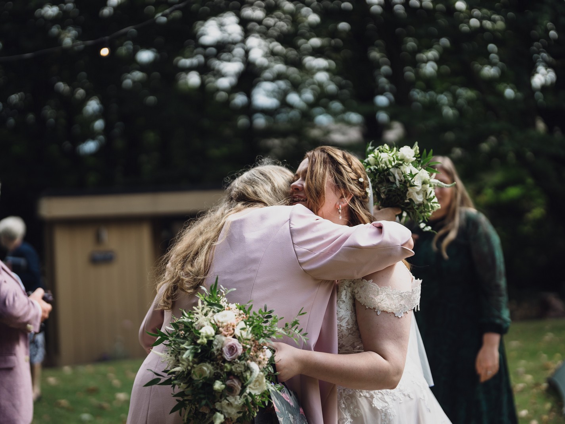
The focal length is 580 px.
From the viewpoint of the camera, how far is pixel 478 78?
12.4m

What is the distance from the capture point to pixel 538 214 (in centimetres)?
1561

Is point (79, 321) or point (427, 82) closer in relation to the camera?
point (79, 321)

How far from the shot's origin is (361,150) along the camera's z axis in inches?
497

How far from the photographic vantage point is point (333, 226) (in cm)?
219

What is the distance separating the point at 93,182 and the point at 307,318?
14.3 meters

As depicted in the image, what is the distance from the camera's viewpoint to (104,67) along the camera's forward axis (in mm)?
14015

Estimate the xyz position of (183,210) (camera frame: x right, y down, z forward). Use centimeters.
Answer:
(-201, -2, 1172)

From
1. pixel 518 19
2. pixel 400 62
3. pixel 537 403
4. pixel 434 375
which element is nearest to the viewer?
pixel 434 375

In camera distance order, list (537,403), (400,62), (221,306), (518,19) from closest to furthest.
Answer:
(221,306)
(537,403)
(518,19)
(400,62)

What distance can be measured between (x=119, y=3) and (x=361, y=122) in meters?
7.04

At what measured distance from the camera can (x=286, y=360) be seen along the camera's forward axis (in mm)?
2062

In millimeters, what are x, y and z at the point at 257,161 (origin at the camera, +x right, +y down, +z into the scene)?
(-137, -269, 3114)

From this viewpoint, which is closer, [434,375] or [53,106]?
[434,375]

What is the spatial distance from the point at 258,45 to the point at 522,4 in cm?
645

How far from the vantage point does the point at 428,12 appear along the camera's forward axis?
1187cm

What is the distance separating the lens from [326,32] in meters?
13.6

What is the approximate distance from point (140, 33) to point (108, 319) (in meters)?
6.89

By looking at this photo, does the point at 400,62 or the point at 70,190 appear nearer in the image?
the point at 70,190

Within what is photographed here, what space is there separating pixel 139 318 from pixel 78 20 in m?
6.80

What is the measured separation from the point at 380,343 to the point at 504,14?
32.1 ft

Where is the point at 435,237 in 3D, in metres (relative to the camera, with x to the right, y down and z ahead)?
(1.11, 0.19, 4.18)

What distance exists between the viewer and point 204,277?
2.24 metres
